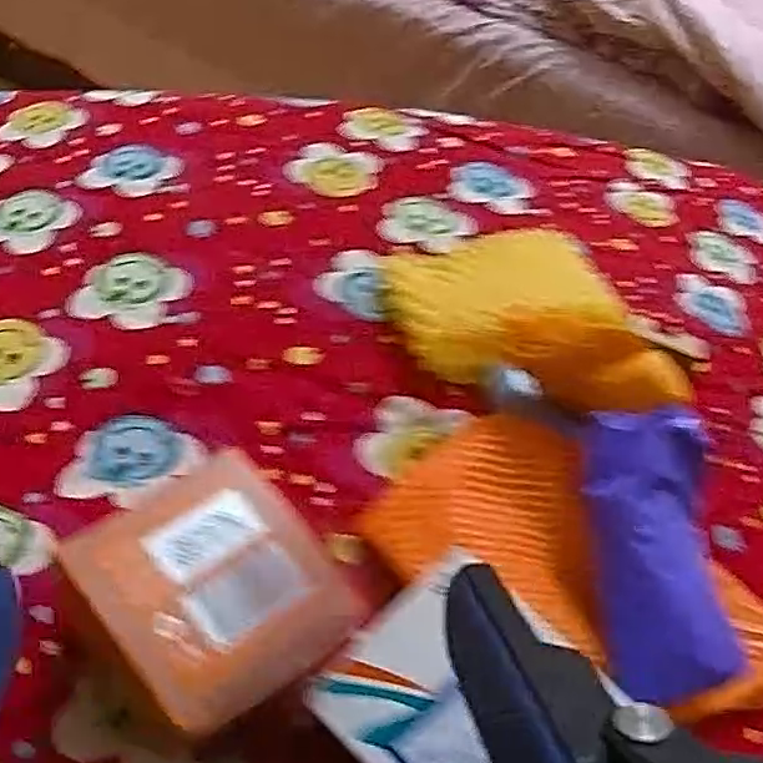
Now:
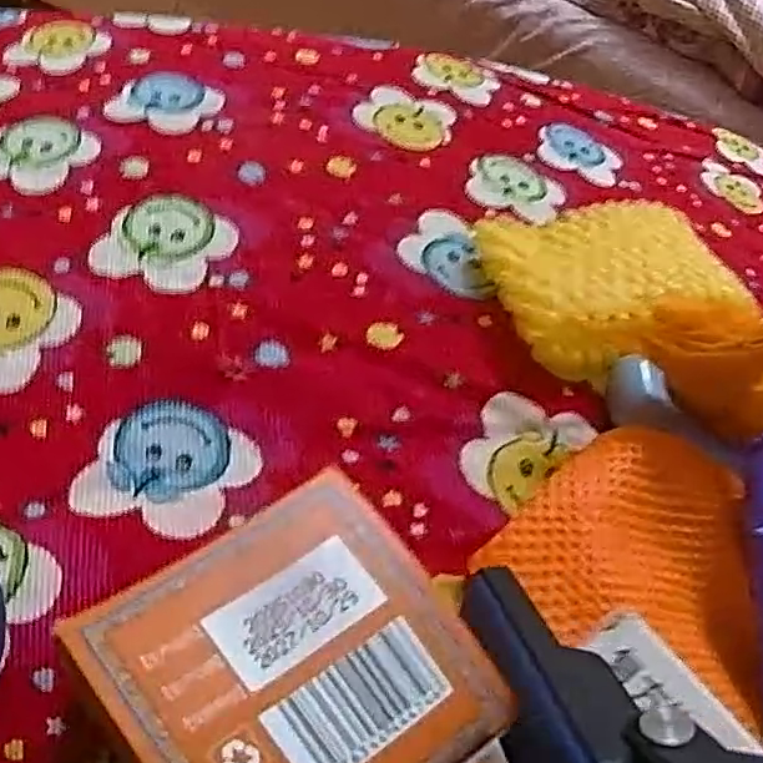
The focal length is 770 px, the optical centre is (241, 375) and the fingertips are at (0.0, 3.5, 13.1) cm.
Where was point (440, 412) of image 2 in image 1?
[345, 412]
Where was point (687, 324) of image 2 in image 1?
[526, 332]
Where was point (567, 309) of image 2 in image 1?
[447, 326]
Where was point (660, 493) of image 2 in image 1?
[513, 465]
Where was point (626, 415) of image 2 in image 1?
[498, 407]
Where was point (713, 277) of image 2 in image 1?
[576, 290]
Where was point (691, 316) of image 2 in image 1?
[528, 325]
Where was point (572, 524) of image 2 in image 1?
[435, 490]
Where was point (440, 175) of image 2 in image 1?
[360, 218]
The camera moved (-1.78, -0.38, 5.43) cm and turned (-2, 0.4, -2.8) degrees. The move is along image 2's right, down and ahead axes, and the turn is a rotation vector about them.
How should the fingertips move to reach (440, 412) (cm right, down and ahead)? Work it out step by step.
Match in image 1: (345, 412)
Lens distortion: small
Corrected for the turn = (345, 412) rotated by (2, -0.4, 2.8) degrees = (338, 390)
Parallax in x = 338 − 440 = -102 px
Pixels from centre = 338 − 241 = 97 px
Depth = (focal length × move right − pixels from centre × move ahead) / parallax = (770 × (-1.78) − 97 × 5.43) / (-102) = (-1370.6 − 526.71) / (-102) = -1897.31 / (-102) = 18.6 cm
Right of the camera = (x − centre x) × depth / focal length = (440 − 241) × 18.6 / 770 = 4.8 cm
Down from the camera = (y − centre y) × depth / focal length = (412 − 375) × 18.6 / 770 = 0.9 cm
Offset = (right, down, depth) − fingertips = (4.8, 0.9, 18.6) − (0.0, 3.5, 13.1) = (4.8, -2.6, 5.5) cm
Would the fingertips close on that exact spot? no
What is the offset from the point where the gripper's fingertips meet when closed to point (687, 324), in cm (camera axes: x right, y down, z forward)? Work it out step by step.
Match in image 1: (526, 332)
Lens distortion: too large to triangulate
Estimated depth ≈ 14.2 cm
Right of the camera ≈ 9.4 cm
Down from the camera ≈ -1.1 cm
Offset = (right, down, depth) − fingertips = (9.4, -1.1, 14.2) − (0.0, 3.5, 13.1) = (9.4, -4.6, 1.1) cm
Would the fingertips close on that exact spot? no
